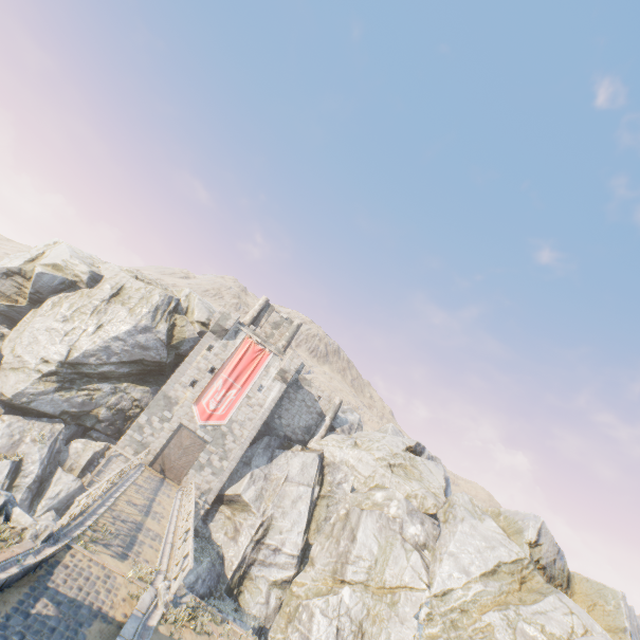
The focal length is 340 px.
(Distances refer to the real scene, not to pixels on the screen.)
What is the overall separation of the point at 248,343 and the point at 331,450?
44.3ft

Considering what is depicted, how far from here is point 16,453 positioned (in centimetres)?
2353

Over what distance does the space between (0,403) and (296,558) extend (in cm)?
2533

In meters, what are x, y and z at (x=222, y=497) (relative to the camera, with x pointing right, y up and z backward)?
(-8.36, -15.31, -28.76)

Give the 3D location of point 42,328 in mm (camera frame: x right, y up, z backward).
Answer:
(-23103, -791, -27838)

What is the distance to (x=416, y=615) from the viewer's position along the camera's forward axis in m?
20.4

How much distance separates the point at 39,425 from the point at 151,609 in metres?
22.2

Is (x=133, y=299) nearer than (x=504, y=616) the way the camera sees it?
No

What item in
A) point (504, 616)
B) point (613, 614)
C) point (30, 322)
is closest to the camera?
point (504, 616)

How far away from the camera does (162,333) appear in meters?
30.9

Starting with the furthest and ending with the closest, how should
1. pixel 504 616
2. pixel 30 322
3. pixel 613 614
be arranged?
pixel 30 322 → pixel 613 614 → pixel 504 616

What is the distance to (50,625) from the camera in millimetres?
8102

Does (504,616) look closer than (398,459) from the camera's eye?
Yes

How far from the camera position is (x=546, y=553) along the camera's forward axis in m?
24.4

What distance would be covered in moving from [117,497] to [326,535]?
17382 millimetres

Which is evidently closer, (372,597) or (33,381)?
(372,597)

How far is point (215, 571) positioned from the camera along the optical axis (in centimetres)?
2454

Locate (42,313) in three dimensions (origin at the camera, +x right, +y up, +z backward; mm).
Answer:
(-24025, 460, -28959)

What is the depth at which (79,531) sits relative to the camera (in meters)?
11.5

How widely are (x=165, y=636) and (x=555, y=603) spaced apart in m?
23.3

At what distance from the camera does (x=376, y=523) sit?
26.2 meters

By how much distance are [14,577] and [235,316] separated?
2484cm

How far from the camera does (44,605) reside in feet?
27.7
